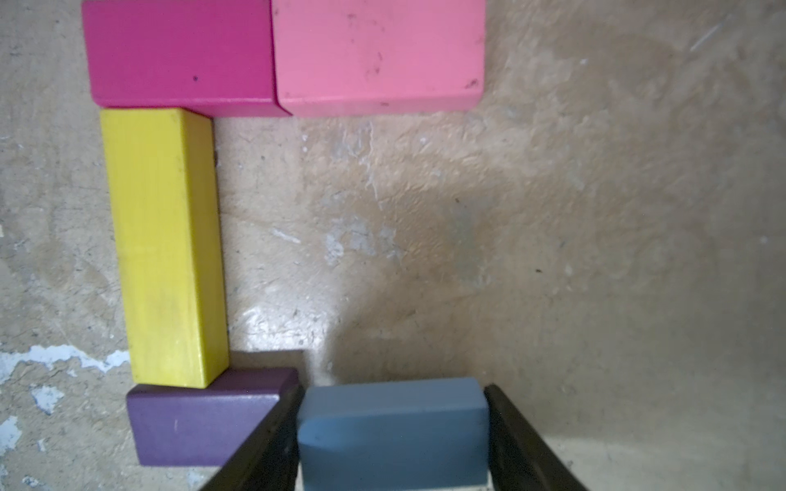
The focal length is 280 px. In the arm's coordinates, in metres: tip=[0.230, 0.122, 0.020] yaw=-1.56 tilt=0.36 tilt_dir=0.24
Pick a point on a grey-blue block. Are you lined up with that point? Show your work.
Grey-blue block: pixel (391, 429)
Where the gripper would land: (392, 402)
Gap right in the image ≈ 0.001 m
Gap up in the image ≈ 0.002 m
Image right, in the arm's axes = (cos(yaw), sin(yaw)) = (cos(-1.56), sin(-1.56)) = (0.011, -1.000)
Image up, in the arm's axes = (-sin(yaw), cos(yaw)) = (1.000, 0.011)
Move = gap right * image right + gap up * image up = 0.001 * (0.011, -1.000) + 0.002 * (1.000, 0.011) = (0.002, -0.001) m
Goal = tip + move = (0.230, 0.122) + (0.002, -0.001) = (0.232, 0.121) m
Length of the move = sqrt(0.002^2 + (-0.001)^2) = 0.002 m
Lined up (within 0.02 m)? 0.002 < 0.02, so yes
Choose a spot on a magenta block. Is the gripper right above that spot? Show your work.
Magenta block: pixel (178, 55)
Where the gripper would land: (392, 402)
Gap right in the image ≈ -0.065 m
Gap up in the image ≈ 0.103 m
Image right, in the arm's axes = (cos(yaw), sin(yaw)) = (cos(-1.56), sin(-1.56)) = (0.011, -1.000)
Image up, in the arm's axes = (-sin(yaw), cos(yaw)) = (1.000, 0.011)
Move = gap right * image right + gap up * image up = -0.065 * (0.011, -1.000) + 0.103 * (1.000, 0.011) = (0.102, 0.066) m
Goal = tip + move = (0.230, 0.122) + (0.102, 0.066) = (0.332, 0.188) m
Length of the move = sqrt(0.102^2 + 0.066^2) = 0.121 m
Lined up (within 0.02 m)? 0.121 >= 0.02, so no
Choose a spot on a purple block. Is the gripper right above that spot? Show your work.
Purple block: pixel (199, 420)
Where the gripper would land: (392, 402)
Gap right in the image ≈ -0.070 m
Gap up in the image ≈ -0.011 m
Image right, in the arm's axes = (cos(yaw), sin(yaw)) = (cos(-1.56), sin(-1.56)) = (0.011, -1.000)
Image up, in the arm's axes = (-sin(yaw), cos(yaw)) = (1.000, 0.011)
Move = gap right * image right + gap up * image up = -0.070 * (0.011, -1.000) + (-0.011) * (1.000, 0.011) = (-0.012, 0.070) m
Goal = tip + move = (0.230, 0.122) + (-0.012, 0.070) = (0.218, 0.192) m
Length of the move = sqrt((-0.012)^2 + 0.070^2) = 0.071 m
Lined up (within 0.02 m)? 0.071 >= 0.02, so no
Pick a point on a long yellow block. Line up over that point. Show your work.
Long yellow block: pixel (166, 246)
Where the gripper would land: (392, 402)
Gap right in the image ≈ -0.076 m
Gap up in the image ≈ 0.049 m
Image right, in the arm's axes = (cos(yaw), sin(yaw)) = (cos(-1.56), sin(-1.56)) = (0.011, -1.000)
Image up, in the arm's axes = (-sin(yaw), cos(yaw)) = (1.000, 0.011)
Move = gap right * image right + gap up * image up = -0.076 * (0.011, -1.000) + 0.049 * (1.000, 0.011) = (0.048, 0.077) m
Goal = tip + move = (0.230, 0.122) + (0.048, 0.077) = (0.278, 0.199) m
Length of the move = sqrt(0.048^2 + 0.077^2) = 0.091 m
Lined up to begin with (within 0.02 m)? 0.091 >= 0.02, so no
